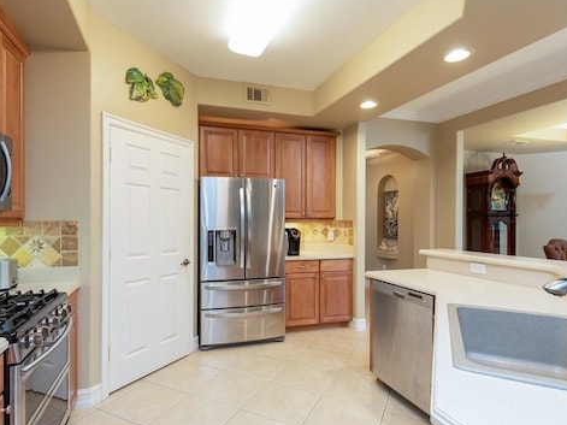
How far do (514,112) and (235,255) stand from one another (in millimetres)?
3512

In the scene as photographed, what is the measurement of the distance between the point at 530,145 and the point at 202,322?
5880 millimetres

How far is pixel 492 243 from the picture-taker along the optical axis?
5107mm

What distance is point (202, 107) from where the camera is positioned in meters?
3.55

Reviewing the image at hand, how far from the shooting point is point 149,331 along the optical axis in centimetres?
267

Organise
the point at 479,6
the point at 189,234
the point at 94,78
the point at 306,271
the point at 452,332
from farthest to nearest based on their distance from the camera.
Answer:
the point at 306,271, the point at 189,234, the point at 94,78, the point at 479,6, the point at 452,332

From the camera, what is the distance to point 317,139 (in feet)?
13.7

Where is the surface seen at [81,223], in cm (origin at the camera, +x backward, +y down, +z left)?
(-222, 8, 144)

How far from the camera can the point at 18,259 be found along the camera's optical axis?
2126mm

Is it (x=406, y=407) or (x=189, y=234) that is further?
(x=189, y=234)

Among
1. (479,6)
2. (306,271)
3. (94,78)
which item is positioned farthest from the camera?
(306,271)

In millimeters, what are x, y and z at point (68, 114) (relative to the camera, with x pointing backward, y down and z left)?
(-2219, -681, 1517)

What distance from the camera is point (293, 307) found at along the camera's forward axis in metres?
3.74

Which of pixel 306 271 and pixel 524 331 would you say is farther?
pixel 306 271

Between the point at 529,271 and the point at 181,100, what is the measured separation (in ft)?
9.92

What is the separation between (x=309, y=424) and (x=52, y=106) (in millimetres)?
2771

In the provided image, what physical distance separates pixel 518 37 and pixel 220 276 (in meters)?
2.98

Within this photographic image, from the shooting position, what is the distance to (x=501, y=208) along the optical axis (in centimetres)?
525

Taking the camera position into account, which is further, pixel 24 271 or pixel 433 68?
pixel 433 68

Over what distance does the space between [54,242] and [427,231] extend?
4.51 meters

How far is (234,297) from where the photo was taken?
333 centimetres

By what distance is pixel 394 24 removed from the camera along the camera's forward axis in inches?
99.7

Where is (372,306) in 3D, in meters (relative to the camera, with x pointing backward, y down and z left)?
(-2.63, 0.76, -0.71)
